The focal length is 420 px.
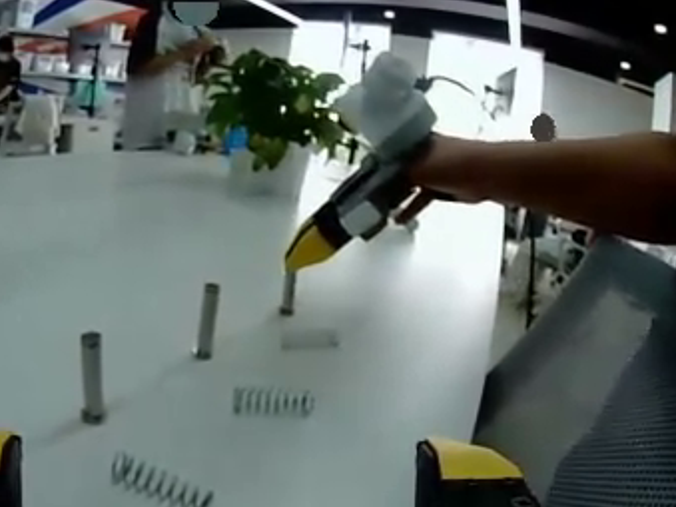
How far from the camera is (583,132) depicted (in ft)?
14.92

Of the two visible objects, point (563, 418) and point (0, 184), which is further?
point (0, 184)

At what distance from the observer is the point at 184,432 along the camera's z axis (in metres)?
0.22

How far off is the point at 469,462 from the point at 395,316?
354 millimetres

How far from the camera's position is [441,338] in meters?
0.43

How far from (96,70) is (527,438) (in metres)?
4.47

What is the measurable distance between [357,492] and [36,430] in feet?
0.61

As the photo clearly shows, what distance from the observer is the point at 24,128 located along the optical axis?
212.7 cm

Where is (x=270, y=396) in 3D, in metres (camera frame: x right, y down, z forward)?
(-0.043, 0.098, 0.275)

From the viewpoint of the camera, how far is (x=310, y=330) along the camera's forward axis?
38.3 centimetres

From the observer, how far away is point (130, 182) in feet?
2.74

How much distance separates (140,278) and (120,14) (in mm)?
5900

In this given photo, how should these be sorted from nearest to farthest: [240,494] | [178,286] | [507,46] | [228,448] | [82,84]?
[240,494] → [228,448] → [178,286] → [82,84] → [507,46]

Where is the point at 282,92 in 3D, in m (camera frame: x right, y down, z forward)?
(-0.107, -0.340, 0.846)

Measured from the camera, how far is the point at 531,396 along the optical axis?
0.30 m

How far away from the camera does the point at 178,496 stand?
0.575ft

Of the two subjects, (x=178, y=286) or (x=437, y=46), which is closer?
(x=178, y=286)

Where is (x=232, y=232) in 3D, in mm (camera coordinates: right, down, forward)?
(-158, -31, 618)

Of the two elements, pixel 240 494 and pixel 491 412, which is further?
pixel 491 412

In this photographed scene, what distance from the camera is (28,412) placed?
0.609 ft

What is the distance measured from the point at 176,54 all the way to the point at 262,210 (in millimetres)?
995

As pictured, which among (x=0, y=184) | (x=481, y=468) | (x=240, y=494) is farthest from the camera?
(x=0, y=184)

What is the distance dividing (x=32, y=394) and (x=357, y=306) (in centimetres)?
33.1
